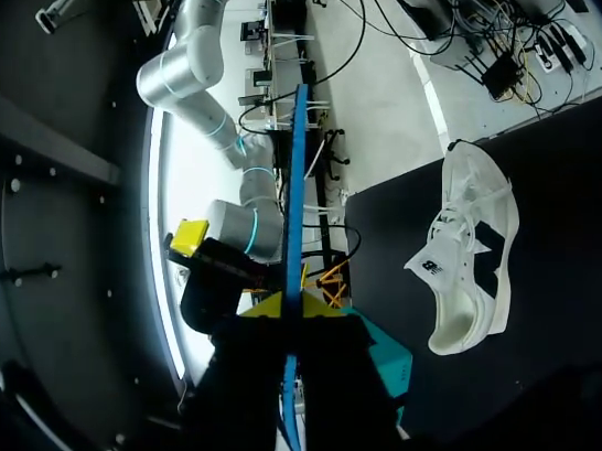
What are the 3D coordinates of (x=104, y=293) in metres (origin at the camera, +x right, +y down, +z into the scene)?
(-2.642, 0.995, 2.209)

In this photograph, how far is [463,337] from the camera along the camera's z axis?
0.216 m

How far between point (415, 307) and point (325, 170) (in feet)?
9.702

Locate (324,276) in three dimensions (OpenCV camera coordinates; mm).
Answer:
(278, 591, 2661)

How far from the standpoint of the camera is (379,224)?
23.55 inches

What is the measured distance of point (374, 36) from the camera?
1.497 metres

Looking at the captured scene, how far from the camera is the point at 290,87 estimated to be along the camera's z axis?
133.75 inches

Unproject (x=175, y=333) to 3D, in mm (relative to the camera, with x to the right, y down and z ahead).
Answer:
(-1941, 1752, 3007)

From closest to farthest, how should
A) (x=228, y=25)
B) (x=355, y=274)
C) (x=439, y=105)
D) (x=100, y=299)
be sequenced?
1. (x=355, y=274)
2. (x=439, y=105)
3. (x=100, y=299)
4. (x=228, y=25)

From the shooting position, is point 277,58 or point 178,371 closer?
point 178,371

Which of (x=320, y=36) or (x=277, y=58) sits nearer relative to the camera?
(x=320, y=36)

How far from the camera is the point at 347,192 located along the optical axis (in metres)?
2.677

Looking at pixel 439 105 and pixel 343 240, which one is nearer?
pixel 439 105

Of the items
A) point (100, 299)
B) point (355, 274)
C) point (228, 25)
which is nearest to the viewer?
point (355, 274)

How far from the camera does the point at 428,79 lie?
1083 millimetres

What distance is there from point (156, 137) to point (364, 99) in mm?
2796

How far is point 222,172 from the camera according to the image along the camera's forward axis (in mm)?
3125

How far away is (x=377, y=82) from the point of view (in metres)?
1.673

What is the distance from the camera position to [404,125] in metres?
1.490

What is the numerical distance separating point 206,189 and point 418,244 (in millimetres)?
3138

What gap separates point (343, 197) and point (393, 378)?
99.15 inches

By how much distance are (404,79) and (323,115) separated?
1929 mm

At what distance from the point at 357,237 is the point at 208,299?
22.89 inches
